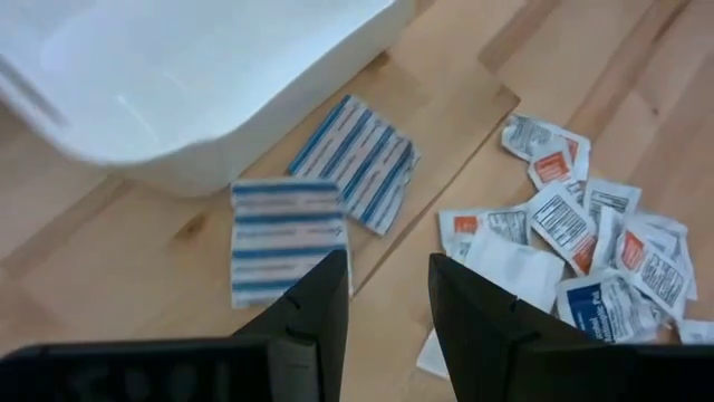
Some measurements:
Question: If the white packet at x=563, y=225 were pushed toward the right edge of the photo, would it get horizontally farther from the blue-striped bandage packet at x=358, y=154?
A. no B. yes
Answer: B.

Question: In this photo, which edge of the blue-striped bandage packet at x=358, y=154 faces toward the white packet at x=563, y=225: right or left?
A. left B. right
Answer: B.

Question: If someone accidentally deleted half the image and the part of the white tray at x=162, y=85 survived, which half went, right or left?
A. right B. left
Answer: A.

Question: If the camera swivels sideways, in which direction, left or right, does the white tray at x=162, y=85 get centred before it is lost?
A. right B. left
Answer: B.

